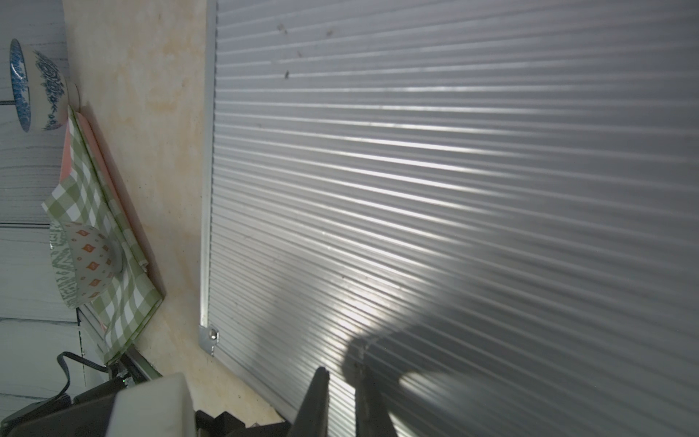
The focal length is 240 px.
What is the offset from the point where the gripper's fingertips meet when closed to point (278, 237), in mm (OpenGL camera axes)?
(-30, 46, -12)

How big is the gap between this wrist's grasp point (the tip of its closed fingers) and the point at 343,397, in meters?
0.011

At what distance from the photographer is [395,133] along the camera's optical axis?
0.240 ft

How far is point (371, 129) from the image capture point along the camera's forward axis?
77 mm

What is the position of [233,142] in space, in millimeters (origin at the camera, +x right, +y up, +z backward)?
(-54, 37, -117)

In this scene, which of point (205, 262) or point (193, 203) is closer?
point (205, 262)

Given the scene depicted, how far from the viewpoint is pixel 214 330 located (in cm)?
14.6

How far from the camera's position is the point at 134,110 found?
0.703 feet

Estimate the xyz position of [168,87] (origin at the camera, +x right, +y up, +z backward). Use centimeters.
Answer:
(-12.7, 9.3, -17.6)

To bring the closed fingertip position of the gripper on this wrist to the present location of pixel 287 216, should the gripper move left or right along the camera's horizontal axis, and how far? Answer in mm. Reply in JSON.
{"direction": "left", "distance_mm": 25}

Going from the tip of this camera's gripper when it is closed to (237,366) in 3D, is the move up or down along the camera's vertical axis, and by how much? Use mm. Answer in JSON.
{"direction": "down", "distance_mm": 21}

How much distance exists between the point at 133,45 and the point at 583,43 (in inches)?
11.31

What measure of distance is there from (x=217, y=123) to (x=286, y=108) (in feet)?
0.160

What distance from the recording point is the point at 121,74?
220 millimetres

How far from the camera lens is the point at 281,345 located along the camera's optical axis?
0.362 ft

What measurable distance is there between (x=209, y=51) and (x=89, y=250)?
0.855 ft

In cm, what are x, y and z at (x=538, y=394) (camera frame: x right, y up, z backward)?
(4.9, -4.0, -6.2)

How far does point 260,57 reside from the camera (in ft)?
0.327

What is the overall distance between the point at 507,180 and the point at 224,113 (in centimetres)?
12.0

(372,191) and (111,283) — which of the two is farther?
(111,283)

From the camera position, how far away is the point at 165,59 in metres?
0.174

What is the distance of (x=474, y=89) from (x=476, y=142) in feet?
0.040

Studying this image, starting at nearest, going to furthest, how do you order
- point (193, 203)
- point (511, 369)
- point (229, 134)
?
point (511, 369) → point (229, 134) → point (193, 203)

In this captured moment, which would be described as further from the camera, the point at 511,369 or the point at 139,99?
the point at 139,99

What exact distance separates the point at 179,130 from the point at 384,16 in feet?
0.547

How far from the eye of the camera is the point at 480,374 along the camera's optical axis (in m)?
0.068

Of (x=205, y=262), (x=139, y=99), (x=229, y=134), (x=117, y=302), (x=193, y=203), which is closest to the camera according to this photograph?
(x=229, y=134)
